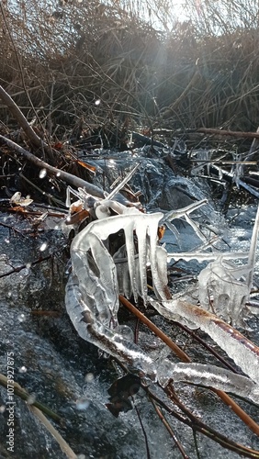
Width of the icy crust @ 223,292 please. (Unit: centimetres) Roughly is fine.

~10cm

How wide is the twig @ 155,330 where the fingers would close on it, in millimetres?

~9mm

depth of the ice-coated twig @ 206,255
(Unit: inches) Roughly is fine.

~50in

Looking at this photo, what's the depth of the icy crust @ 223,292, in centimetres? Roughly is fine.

~121cm

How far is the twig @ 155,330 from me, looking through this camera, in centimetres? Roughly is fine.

~118cm

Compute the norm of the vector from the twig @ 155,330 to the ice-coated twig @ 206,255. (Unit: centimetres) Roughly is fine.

~17cm

